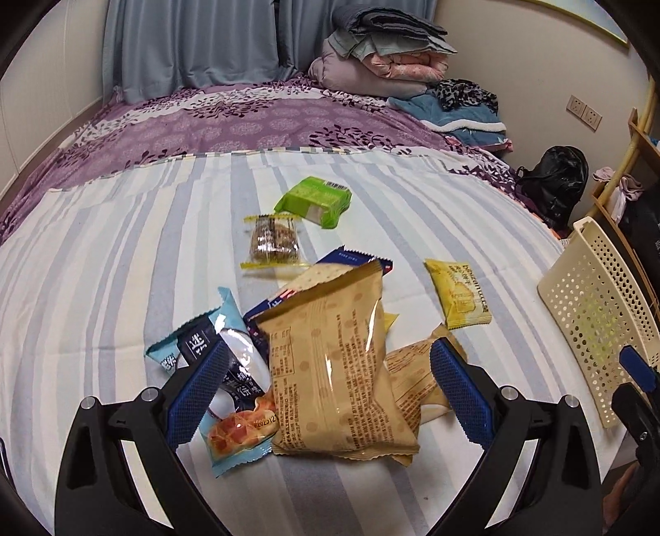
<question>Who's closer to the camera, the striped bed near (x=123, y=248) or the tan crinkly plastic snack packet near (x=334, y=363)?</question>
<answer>tan crinkly plastic snack packet</answer>
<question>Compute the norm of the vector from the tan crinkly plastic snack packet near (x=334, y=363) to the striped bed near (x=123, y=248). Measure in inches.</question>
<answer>10</answer>
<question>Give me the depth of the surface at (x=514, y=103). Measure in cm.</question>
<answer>77</answer>
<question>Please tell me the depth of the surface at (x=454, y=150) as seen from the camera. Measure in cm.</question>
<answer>80</answer>
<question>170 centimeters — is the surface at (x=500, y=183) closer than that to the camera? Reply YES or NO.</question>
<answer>YES</answer>
